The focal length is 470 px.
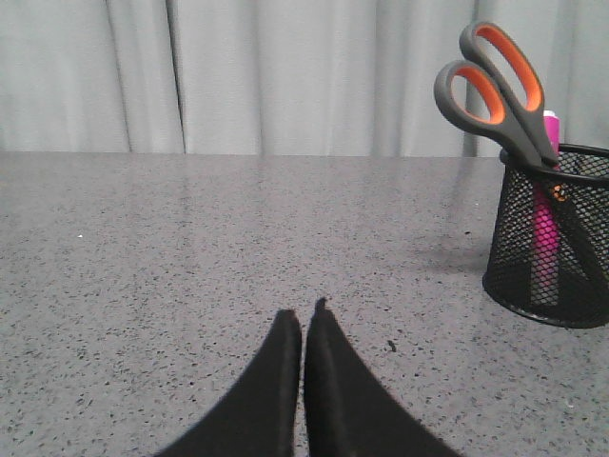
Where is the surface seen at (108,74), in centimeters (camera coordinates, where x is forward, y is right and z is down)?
(60.3, -25.0, -17.2)

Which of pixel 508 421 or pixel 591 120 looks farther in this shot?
pixel 591 120

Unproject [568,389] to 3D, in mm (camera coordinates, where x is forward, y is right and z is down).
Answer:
(240, 133, 91)

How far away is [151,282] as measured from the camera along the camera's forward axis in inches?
12.78

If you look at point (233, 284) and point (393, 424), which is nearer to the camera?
point (393, 424)

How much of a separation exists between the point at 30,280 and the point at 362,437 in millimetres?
326

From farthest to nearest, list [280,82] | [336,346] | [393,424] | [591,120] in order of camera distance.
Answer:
[591,120] → [280,82] → [336,346] → [393,424]

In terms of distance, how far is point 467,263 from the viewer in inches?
14.42

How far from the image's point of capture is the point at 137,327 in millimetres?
277

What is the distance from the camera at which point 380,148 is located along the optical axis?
69.1 cm

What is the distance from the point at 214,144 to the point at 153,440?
0.482 metres

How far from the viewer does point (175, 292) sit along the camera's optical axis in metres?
0.314

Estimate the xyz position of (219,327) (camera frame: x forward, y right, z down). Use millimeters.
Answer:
(279, -51, 70)

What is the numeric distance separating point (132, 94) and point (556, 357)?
56.0 cm

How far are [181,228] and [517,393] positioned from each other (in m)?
0.286

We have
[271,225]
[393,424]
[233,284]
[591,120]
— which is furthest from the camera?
[591,120]

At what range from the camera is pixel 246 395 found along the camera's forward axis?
7.5cm

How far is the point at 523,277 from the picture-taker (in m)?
0.306

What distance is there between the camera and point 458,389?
0.779ft

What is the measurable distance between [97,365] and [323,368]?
0.669 feet

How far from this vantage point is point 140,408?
0.219 m

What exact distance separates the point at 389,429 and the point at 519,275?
0.273m

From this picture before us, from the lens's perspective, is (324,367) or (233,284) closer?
(324,367)
